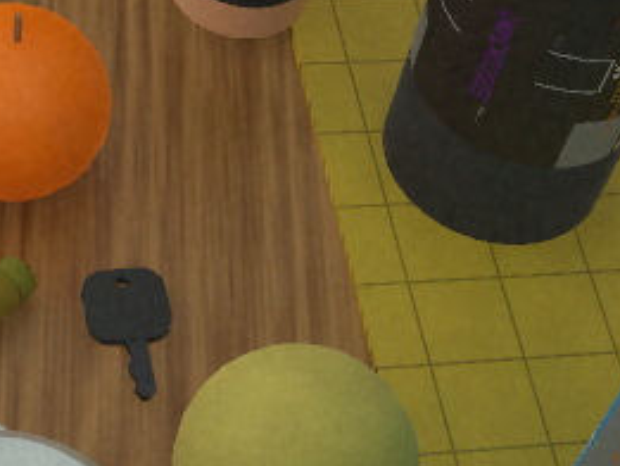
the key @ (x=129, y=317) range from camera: 526 mm.
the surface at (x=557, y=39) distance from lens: 496 mm.
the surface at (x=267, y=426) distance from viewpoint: 441 mm.
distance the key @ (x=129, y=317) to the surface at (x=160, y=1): 136 mm.
